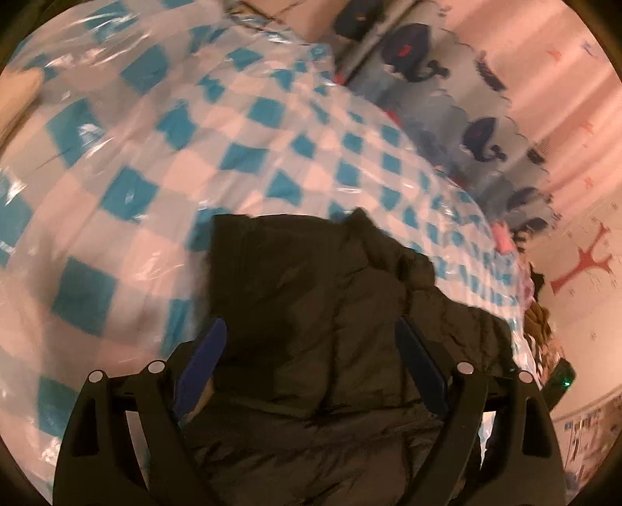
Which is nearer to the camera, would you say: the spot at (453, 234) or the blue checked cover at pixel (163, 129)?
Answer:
blue checked cover at pixel (163, 129)
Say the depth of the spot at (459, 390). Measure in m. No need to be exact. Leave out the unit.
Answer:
0.06
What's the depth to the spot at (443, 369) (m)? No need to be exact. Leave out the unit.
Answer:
0.07
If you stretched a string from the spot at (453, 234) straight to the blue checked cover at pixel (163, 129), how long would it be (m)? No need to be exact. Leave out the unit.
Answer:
0.74
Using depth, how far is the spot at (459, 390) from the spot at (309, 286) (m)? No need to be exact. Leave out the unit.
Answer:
0.17
